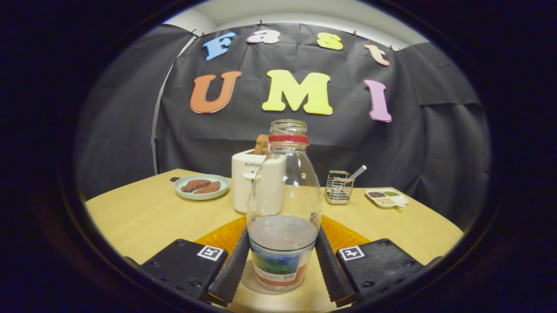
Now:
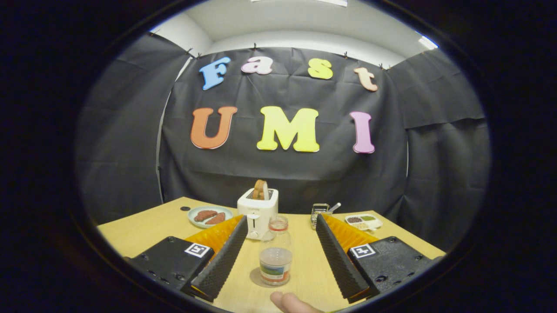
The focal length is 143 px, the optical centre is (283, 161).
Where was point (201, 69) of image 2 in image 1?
[204, 44]
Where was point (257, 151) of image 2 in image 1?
[263, 113]
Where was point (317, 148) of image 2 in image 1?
[330, 111]
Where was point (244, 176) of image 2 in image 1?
[246, 140]
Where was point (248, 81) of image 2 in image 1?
[254, 50]
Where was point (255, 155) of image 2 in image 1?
[259, 117]
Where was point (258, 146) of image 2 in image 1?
[264, 107]
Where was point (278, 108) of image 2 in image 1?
[286, 72]
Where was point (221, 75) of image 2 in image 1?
[225, 46]
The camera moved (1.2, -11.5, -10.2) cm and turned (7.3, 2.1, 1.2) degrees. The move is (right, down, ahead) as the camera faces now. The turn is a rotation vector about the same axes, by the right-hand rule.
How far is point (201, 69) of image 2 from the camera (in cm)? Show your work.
Same point in image 1: (204, 44)
Lens distortion: too large to triangulate
Depth ≈ 80.1 cm
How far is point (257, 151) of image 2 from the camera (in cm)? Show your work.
Same point in image 1: (263, 113)
Lens distortion: too large to triangulate
Depth ≈ 76.9 cm
